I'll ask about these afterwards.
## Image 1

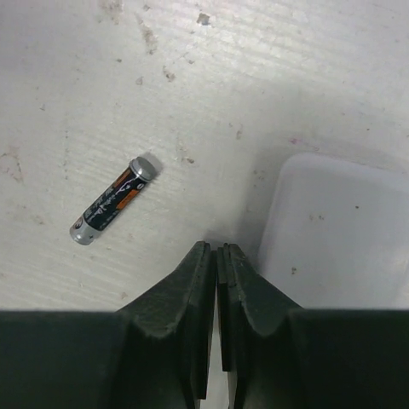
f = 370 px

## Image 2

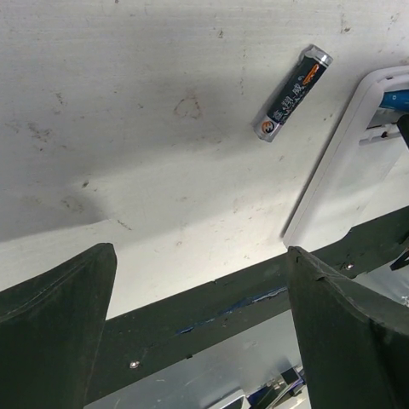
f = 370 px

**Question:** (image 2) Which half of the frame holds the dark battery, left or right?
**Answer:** Right

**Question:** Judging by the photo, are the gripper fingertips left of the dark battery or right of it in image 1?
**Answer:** Right

